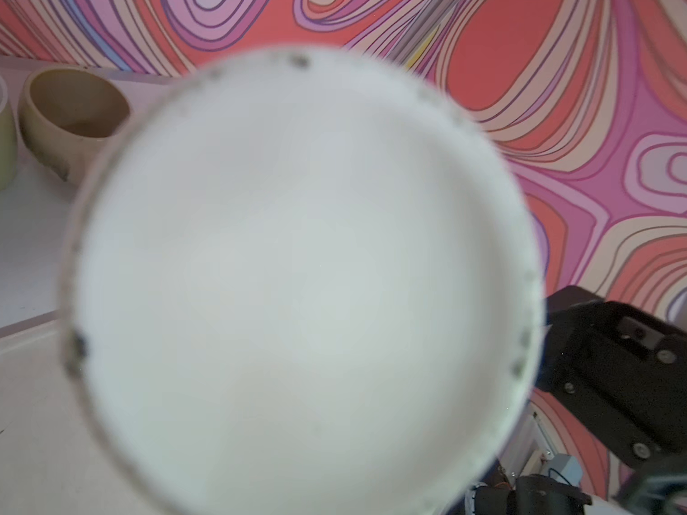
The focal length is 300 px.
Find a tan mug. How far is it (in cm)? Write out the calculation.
Position in the image: (73, 110)
Edge pixels: (34, 156), (95, 74)
Size in the image = √((95 - 34)² + (156 - 74)²) = 102 px
Real size ≈ 9.9 cm
Distance from the camera = focal length · real size / size in the image = 300 · 9.9 / 102 = 29.1 cm
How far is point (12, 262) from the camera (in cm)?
28.8
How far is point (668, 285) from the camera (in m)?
0.482
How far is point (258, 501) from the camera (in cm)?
4.6
